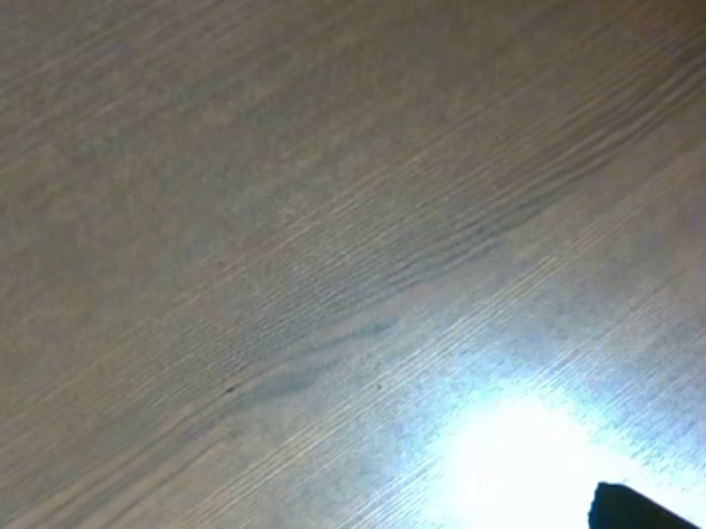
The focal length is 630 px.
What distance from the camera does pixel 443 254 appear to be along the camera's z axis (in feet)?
1.136

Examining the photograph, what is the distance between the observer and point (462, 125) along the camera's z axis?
35.6cm

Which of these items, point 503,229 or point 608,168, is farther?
point 608,168

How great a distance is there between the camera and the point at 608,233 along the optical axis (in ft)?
1.248

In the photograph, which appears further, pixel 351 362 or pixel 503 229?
pixel 503 229

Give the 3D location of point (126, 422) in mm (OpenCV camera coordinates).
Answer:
(-109, 76, 285)

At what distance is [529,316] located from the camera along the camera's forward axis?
0.360 metres

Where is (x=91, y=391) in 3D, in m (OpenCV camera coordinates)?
(-0.125, 0.061, 0.281)

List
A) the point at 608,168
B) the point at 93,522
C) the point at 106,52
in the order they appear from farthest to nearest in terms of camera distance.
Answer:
the point at 608,168 → the point at 106,52 → the point at 93,522

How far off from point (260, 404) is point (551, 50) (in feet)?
0.840

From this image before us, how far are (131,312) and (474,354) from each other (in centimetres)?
18.2

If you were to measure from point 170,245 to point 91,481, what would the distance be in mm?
120

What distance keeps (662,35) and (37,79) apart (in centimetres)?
35.4

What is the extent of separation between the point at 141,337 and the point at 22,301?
59 mm

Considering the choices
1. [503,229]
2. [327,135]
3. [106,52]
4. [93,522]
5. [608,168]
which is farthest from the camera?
[608,168]

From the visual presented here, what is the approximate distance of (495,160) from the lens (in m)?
0.361

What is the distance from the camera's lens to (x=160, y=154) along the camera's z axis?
0.301 meters

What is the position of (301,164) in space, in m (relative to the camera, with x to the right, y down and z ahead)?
(-0.028, -0.051, 0.324)

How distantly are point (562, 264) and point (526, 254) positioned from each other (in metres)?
0.023

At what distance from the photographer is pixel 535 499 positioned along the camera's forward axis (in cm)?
35.3

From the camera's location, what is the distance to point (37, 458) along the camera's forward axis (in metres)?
0.270

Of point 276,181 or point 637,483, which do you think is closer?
point 276,181

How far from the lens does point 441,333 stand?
34.2 centimetres
